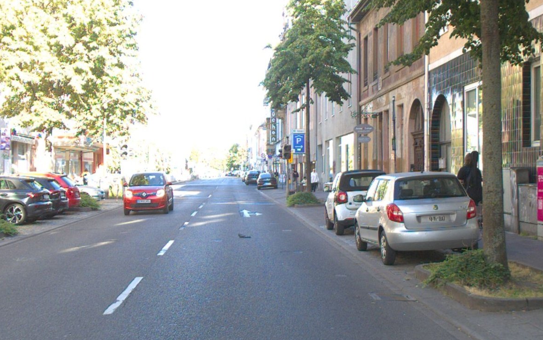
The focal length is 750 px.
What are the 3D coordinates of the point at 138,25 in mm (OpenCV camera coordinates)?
(-5018, -5173, 28108)

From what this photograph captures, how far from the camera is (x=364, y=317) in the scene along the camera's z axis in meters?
8.13

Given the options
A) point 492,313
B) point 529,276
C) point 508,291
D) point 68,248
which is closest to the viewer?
point 492,313

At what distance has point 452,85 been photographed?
891 inches

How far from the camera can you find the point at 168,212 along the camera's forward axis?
89.3 feet

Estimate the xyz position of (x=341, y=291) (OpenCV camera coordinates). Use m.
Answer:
(0.94, 1.55, 10.08)

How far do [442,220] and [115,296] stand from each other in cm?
584

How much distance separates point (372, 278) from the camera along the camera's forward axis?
11.4 m

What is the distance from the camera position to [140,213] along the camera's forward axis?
27.8 m

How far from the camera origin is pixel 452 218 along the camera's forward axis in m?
12.5

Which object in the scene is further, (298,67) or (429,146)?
(298,67)

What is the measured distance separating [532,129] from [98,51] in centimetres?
1697

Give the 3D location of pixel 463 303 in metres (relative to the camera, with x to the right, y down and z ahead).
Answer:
(2.26, 1.50, 8.86)

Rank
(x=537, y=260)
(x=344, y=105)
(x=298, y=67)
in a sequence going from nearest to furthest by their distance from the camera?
(x=537, y=260) < (x=298, y=67) < (x=344, y=105)

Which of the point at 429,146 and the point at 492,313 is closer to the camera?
the point at 492,313

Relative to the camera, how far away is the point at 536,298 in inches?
327

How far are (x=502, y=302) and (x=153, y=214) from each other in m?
18.6

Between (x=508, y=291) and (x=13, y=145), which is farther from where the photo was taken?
(x=13, y=145)

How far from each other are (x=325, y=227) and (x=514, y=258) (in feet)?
32.2

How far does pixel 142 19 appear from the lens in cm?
2810

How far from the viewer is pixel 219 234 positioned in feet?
60.0

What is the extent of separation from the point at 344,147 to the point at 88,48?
18.9m

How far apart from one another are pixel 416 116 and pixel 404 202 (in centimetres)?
1612
